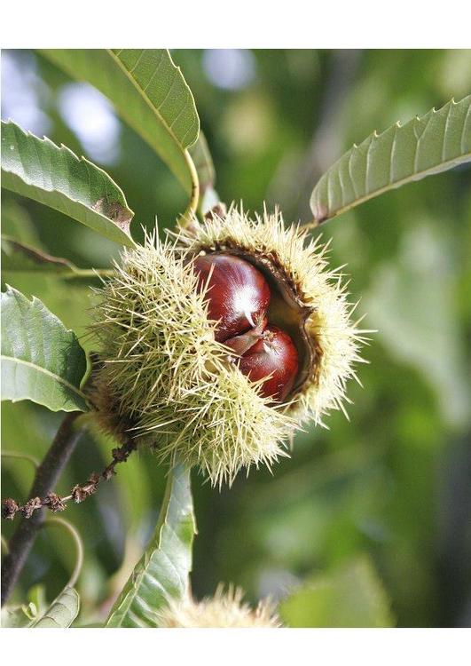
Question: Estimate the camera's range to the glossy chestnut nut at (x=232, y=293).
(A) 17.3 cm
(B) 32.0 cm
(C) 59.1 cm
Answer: (B) 32.0 cm

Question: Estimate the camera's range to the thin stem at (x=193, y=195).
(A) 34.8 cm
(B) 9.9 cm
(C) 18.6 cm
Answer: (A) 34.8 cm

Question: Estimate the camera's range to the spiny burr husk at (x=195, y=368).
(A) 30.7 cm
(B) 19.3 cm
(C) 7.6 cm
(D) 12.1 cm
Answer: (A) 30.7 cm

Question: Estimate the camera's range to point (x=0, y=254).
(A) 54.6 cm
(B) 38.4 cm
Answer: (B) 38.4 cm

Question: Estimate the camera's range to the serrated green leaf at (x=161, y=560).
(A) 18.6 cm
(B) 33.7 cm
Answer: (B) 33.7 cm

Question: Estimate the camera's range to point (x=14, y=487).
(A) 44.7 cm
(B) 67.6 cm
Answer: (A) 44.7 cm

